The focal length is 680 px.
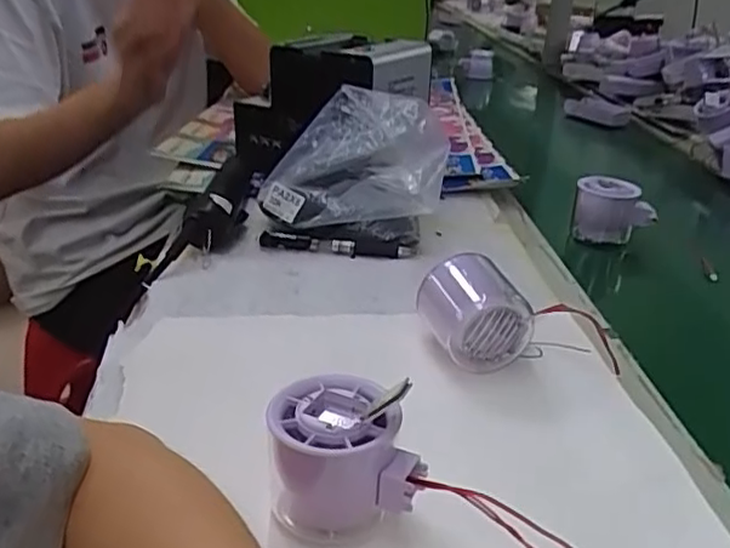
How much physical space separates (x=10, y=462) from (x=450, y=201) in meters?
0.55

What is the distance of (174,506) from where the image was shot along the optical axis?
24.6 centimetres

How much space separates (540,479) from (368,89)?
40.1 cm

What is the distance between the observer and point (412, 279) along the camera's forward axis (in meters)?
0.53

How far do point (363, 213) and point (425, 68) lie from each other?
21.8 cm

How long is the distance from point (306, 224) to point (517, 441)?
28.6cm

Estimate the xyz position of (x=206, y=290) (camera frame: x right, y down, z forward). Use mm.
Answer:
(-119, 12, 514)

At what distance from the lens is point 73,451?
25.1 cm

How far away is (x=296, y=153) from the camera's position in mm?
628

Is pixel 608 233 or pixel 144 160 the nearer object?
pixel 608 233

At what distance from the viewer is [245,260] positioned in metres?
0.55

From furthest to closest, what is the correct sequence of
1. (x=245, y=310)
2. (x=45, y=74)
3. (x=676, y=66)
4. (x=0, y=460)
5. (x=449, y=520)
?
(x=676, y=66) → (x=45, y=74) → (x=245, y=310) → (x=449, y=520) → (x=0, y=460)

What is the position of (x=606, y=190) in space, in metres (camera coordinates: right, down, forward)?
(0.233, -0.080, 0.658)

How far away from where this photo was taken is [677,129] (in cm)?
104.2

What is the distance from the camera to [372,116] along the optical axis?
625 mm

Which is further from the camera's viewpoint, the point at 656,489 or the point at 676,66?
the point at 676,66

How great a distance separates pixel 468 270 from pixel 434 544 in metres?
0.18

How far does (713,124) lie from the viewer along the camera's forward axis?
3.040 feet

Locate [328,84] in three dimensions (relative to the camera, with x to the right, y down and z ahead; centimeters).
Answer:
(-3.5, -18.0, 64.6)

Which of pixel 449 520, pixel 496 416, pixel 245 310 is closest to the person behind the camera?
pixel 449 520

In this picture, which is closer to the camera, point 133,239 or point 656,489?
point 656,489

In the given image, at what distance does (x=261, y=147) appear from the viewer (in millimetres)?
770

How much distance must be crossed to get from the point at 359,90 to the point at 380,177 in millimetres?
92
